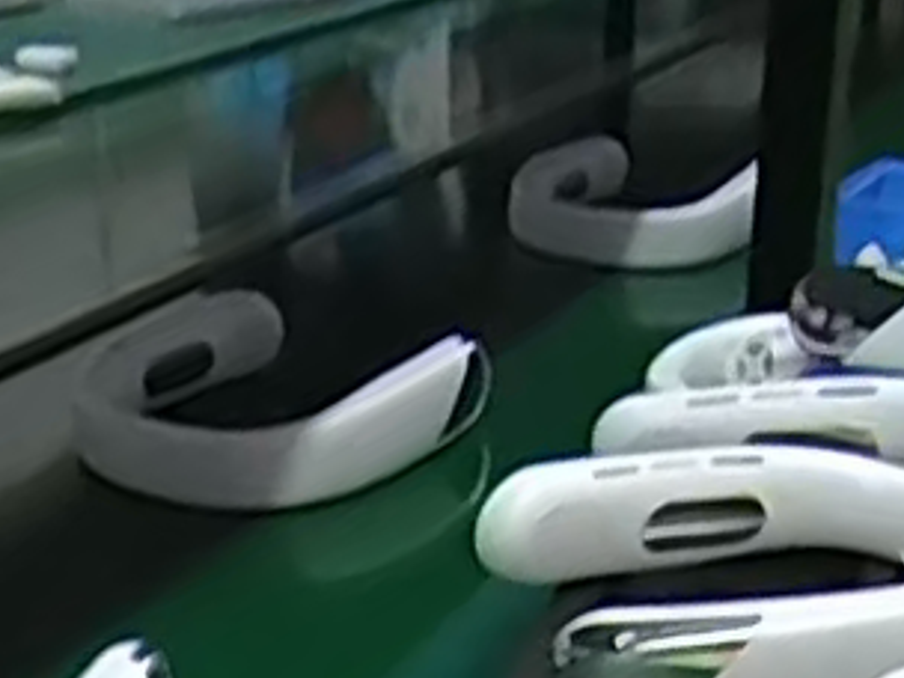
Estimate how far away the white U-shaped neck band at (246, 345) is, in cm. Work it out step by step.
Edges: (89, 367), (449, 444)
Actual size ≈ 20.6 cm
Size in the image = √((449 − 89)² + (444 − 367)²) = 368 px
Focal length ≈ 1760 px
Depth = focal length × actual size / size in the image = 1760 × 20.6 / 368 = 98.5 cm
